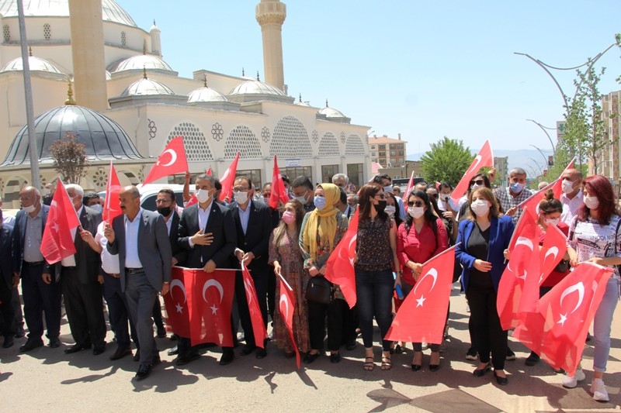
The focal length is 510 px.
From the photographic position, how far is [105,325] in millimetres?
6008

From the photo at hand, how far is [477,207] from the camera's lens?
15.0 feet

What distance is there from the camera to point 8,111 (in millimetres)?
29969

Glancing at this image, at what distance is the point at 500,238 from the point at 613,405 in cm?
156

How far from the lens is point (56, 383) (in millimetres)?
5055

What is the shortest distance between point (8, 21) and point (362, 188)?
41868 mm

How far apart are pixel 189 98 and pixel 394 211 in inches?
1162

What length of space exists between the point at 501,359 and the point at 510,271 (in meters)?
0.83

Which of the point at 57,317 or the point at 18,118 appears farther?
the point at 18,118

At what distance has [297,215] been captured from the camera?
18.2 ft

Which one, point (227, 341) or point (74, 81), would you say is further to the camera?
point (74, 81)

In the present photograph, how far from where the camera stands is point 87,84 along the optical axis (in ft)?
90.4

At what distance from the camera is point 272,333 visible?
6426 mm

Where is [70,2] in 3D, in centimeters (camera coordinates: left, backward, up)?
(1262, -2669, 1073)

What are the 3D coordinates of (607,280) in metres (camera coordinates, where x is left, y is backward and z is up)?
(-2.33, -3.99, -0.58)

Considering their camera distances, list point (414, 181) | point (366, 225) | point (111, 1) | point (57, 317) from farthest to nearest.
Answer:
point (111, 1) > point (414, 181) > point (57, 317) > point (366, 225)

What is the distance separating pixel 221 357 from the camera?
550cm

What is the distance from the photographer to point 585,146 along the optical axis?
15594mm

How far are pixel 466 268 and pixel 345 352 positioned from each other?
5.74 feet

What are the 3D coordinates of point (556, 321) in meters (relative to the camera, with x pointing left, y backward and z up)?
(-2.03, -4.21, -0.96)

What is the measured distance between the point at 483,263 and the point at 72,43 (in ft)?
92.8

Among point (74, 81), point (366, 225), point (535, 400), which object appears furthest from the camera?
point (74, 81)

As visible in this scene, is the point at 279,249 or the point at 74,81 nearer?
the point at 279,249
